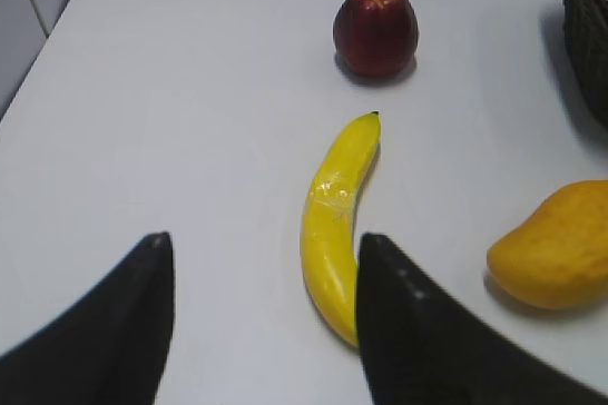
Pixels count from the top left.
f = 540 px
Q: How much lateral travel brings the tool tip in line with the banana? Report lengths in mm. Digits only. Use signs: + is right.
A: 54
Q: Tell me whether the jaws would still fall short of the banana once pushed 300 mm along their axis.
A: No.
